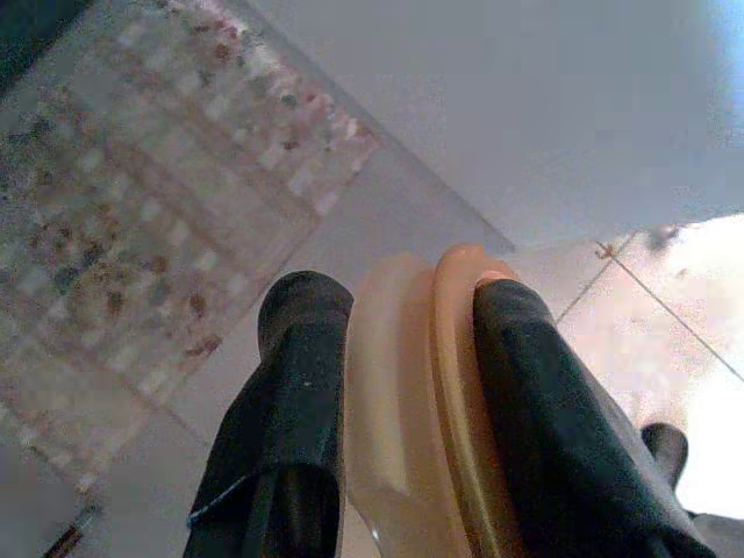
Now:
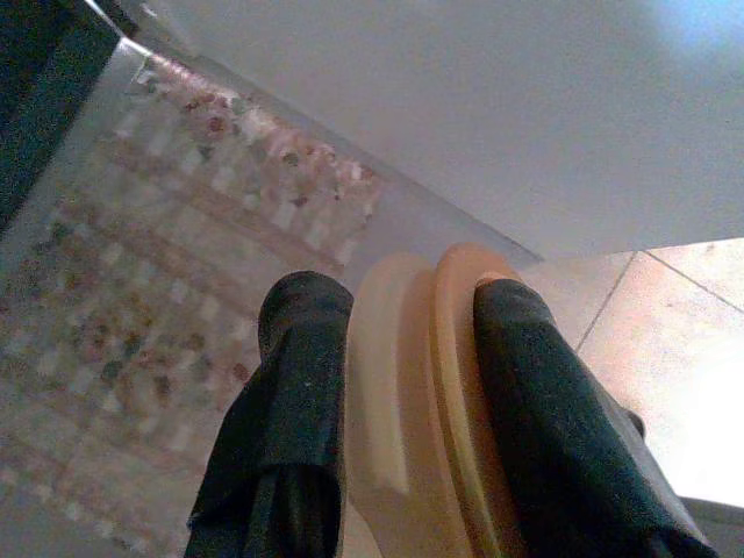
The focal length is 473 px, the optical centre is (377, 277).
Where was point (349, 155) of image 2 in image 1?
[348, 110]
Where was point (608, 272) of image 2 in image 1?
[578, 275]
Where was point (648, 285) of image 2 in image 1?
[613, 295]
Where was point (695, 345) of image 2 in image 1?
[647, 363]
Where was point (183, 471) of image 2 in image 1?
[119, 392]
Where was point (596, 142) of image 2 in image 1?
[581, 94]
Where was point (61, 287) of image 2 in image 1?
[31, 183]
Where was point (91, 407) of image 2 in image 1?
[37, 309]
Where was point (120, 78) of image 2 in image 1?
out of view
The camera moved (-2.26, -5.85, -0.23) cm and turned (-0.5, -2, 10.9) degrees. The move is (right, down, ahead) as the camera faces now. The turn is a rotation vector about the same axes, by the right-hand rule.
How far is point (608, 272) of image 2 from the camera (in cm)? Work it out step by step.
Same point in image 1: (578, 275)
Lens distortion: small
Without the rotation = (578, 275) rotated by (0.5, 2, -10.9) degrees = (593, 231)
Parallax in y = 231 - 272 = -41 px
Pixels from centre = 231 - 277 = -46 px
Depth = (focal length * move down - pixels from centre * move ahead) / parallax = (473 * (-5.85) - (-46) * (-0.23)) / (-41) = (-2767.05 - 10.58) / (-41) = -2777.63 / (-41) = 67.7 cm
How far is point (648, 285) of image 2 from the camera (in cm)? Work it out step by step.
Same point in image 1: (613, 295)
Lens distortion: small
Without the rotation = (613, 295) rotated by (0.5, 2, -10.9) degrees = (633, 244)
Parallax in y = 244 - 285 = -41 px
Pixels from centre = 244 - 277 = -33 px
Depth = (focal length * move down - pixels from centre * move ahead) / parallax = (473 * (-5.85) - (-33) * (-0.23)) / (-41) = (-2767.05 - 7.59) / (-41) = -2774.64 / (-41) = 67.7 cm
